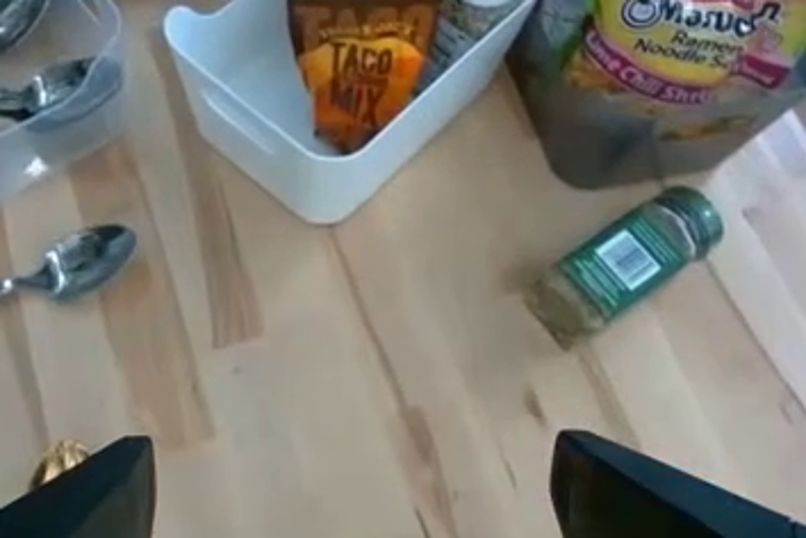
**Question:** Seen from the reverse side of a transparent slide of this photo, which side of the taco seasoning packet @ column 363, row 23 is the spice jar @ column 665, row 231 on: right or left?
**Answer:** Left.

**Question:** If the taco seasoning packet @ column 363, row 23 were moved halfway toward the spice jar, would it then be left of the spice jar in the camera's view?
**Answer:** Yes.

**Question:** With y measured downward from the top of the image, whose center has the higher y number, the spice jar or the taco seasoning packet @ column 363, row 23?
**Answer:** The spice jar.

